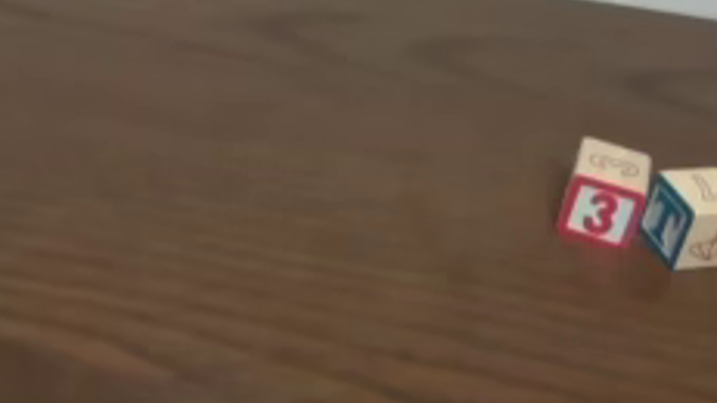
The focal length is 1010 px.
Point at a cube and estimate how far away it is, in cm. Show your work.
Pixel: (703, 209)
Opposite edges: (698, 168), (698, 268)
Size in the image = 268 - 168 = 100 px
True size ≈ 3.9 cm
Distance = focal length × true size / size in the image = 1010 × 3.9 / 100 = 39.4 cm
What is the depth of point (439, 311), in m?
0.362
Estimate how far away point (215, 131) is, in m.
0.437
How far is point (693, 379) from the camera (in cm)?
35.0
